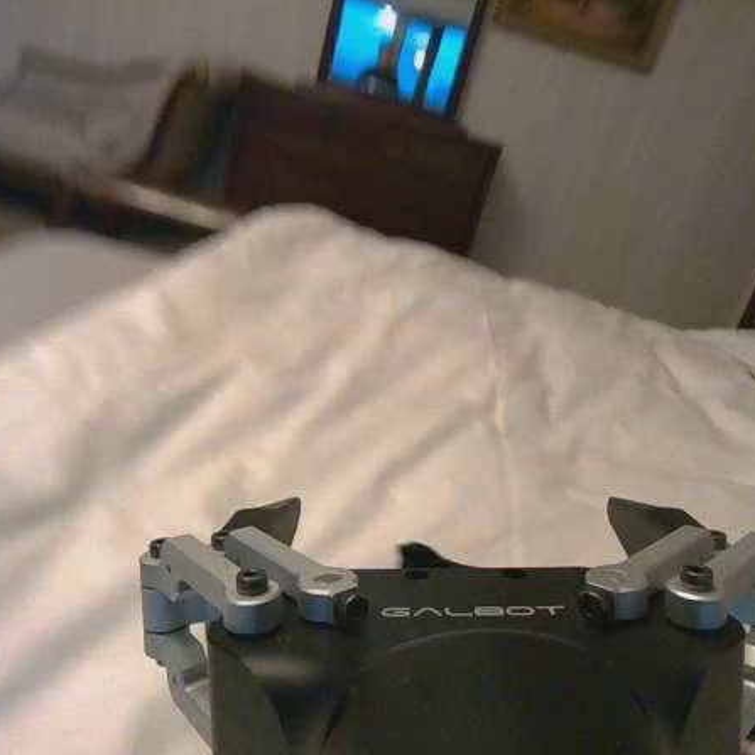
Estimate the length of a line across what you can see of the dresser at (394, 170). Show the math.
Physical span: about 109.6 cm
Edges: (235, 139), (487, 189)
Span in the image = sqrt((487 - 235)^2 + (189 - 139)^2) = 257 px
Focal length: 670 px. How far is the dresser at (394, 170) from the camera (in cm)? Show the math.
Distance = focal length * physical span / span in the image = 670 * 109.6 / 257 = 285.7 cm
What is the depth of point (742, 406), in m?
1.047
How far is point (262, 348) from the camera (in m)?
0.740
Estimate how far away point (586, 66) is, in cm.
315.1
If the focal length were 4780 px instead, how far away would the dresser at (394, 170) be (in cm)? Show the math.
Distance = focal length * physical span / span in the image = 4780 * 109.6 / 257 = 2038.5 cm
